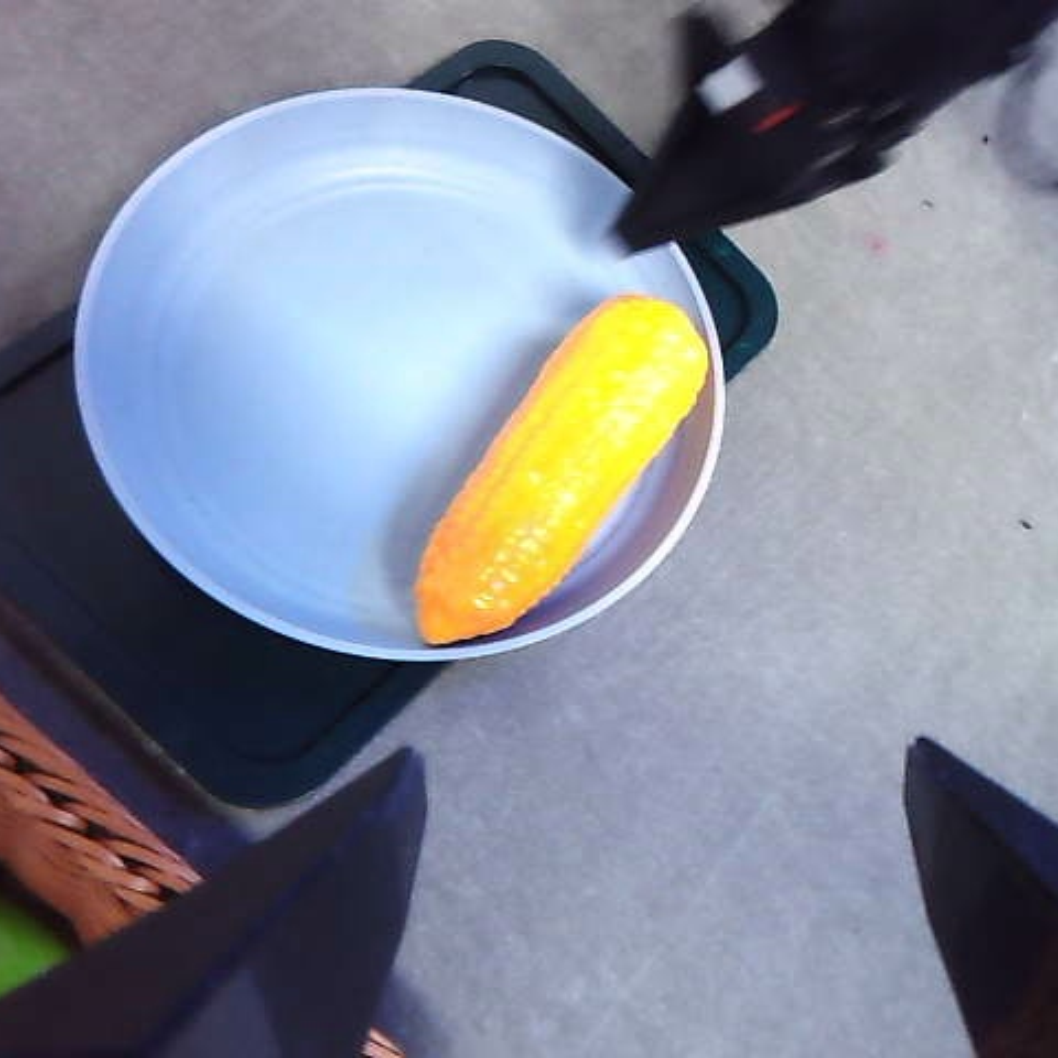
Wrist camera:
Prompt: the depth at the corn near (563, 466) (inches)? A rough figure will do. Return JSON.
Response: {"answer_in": 12}

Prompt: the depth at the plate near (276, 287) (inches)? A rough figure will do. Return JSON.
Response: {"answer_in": 14}

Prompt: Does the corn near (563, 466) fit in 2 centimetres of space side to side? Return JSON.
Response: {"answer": false}

